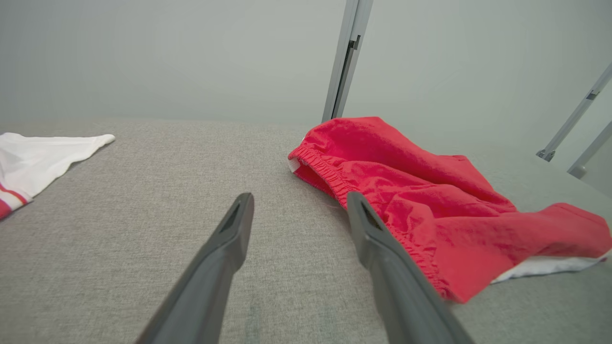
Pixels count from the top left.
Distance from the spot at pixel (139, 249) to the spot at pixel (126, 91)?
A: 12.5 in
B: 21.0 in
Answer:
B
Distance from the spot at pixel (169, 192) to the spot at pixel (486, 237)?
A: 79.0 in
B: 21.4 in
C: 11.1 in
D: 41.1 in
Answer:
C
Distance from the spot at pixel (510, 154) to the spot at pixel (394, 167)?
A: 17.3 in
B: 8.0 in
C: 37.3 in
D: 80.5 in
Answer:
A
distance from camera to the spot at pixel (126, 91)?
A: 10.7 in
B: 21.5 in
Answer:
B
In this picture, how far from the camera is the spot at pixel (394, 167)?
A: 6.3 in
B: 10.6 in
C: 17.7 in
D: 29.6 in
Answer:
B
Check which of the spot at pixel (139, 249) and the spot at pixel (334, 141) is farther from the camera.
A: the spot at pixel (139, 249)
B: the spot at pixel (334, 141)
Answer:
B
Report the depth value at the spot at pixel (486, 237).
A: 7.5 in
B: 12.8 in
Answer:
A
